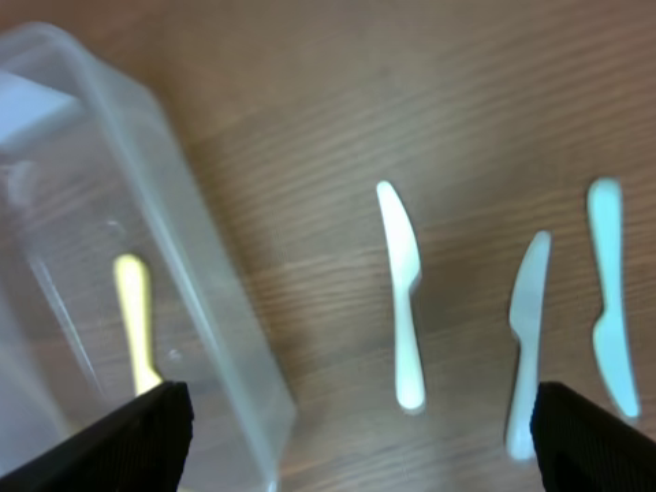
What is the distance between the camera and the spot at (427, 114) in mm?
Roughly 319 millimeters
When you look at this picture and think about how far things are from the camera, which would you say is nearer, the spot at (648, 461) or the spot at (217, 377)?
The spot at (648, 461)
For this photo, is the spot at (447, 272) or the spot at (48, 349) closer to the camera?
The spot at (447, 272)
